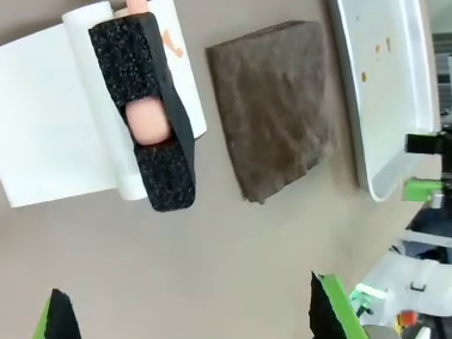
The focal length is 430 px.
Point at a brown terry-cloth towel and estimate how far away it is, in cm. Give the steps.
Position in the image: (268, 78)
Edge pixels: (261, 30), (294, 180)
Span in the image = √((294 − 261)² + (180 − 30)²) = 154 px
Real span ≈ 16.2 cm
Depth = focal length × real span / span in the image = 430 × 16.2 / 154 = 45.2 cm
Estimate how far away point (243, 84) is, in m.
0.401
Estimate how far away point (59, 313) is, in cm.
12.4
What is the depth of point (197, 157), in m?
0.388
